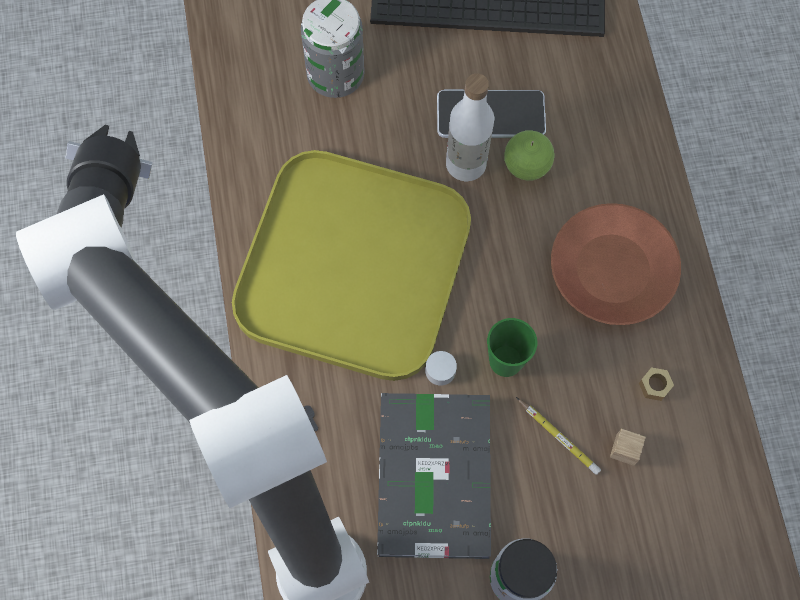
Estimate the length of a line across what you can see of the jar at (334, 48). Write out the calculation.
True size ≈ 8.3 cm
Edge pixels: (303, 50), (362, 47)
Size in pixels = √((362 - 303)² + (50 - 47)²) = 59 px
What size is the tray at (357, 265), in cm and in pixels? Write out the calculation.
True size ≈ 29.2 cm
Edge pixels: (255, 234), (450, 293)
Size in pixels = √((450 - 255)² + (293 - 234)²) = 204 px
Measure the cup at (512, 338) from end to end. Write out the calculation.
True size ≈ 7.6 cm
Edge pixels: (512, 318), (512, 375)
Size in pixels = 375 - 318 = 57 px
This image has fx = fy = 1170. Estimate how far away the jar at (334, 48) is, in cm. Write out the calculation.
Distance = focal length · true size / size in pixels = 1170 · 8.3 / 59 = 164.6 cm
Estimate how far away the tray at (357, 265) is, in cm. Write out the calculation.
Distance = focal length · true size / size in pixels = 1170 · 29.2 / 204 = 167.5 cm
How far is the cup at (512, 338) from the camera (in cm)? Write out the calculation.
Distance = focal length · true size / size in pixels = 1170 · 7.6 / 57 = 156.0 cm
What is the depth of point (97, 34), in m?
2.833
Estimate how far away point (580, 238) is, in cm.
167.9
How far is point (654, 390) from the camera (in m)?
1.594
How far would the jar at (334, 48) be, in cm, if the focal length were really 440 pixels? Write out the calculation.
Distance = focal length · true size / size in pixels = 440 · 8.3 / 59 = 61.9 cm
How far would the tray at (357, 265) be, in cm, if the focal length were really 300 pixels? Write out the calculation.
Distance = focal length · true size / size in pixels = 300 · 29.2 / 204 = 42.9 cm
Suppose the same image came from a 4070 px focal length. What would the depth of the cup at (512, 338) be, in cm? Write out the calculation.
Distance = focal length · true size / size in pixels = 4070 · 7.6 / 57 = 542.7 cm
